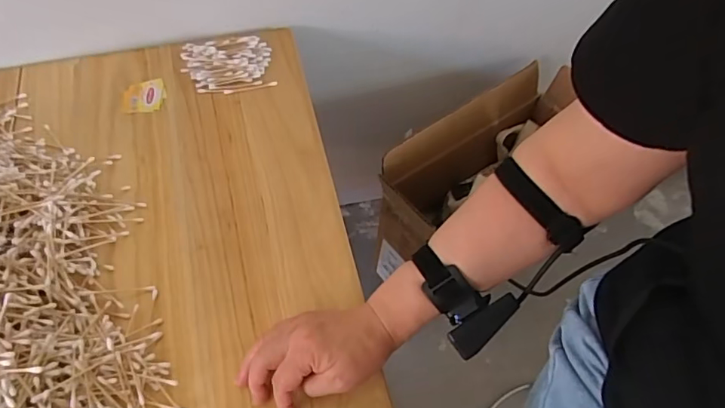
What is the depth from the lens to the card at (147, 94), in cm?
65.6
